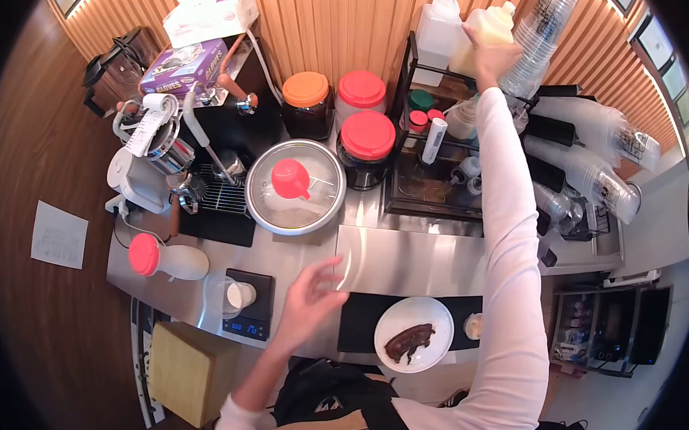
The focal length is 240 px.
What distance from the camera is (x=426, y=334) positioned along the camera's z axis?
0.542 m

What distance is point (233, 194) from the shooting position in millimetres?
584

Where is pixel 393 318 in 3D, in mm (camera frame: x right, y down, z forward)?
(123, 259, 549)

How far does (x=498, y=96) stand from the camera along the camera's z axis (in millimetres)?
259

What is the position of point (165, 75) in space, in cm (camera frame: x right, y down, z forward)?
(-37.9, -29.4, 33.2)

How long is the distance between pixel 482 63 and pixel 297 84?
44.1cm

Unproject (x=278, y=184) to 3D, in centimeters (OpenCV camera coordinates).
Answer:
(-13.9, -6.4, 48.6)

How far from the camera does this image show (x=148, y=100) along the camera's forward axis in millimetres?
327

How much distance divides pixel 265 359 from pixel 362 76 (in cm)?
63.1

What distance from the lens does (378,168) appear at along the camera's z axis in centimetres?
59.1

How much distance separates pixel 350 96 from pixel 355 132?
0.111 metres

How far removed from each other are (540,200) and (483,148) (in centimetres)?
30.5

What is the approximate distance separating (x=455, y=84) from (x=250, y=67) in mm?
482

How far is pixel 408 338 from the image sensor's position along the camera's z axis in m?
0.537

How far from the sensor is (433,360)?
1.706 ft

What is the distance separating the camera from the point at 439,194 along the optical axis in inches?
25.39

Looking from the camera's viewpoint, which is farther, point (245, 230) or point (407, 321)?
point (245, 230)

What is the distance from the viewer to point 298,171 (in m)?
0.476

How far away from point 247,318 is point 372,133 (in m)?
0.544
